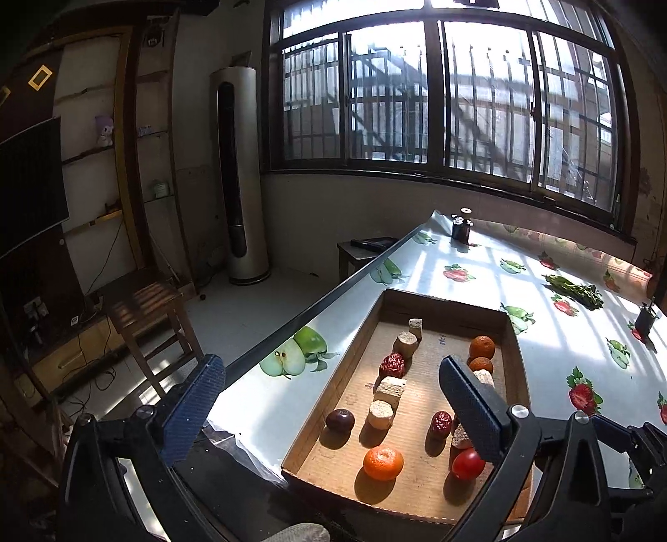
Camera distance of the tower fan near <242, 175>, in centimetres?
163.0

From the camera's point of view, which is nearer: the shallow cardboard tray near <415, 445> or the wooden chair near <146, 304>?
shallow cardboard tray

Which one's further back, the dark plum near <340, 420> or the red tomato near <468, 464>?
dark plum

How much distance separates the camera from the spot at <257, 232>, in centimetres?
191.8

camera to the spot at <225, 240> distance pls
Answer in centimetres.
187.3

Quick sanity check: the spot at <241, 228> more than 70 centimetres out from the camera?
Yes

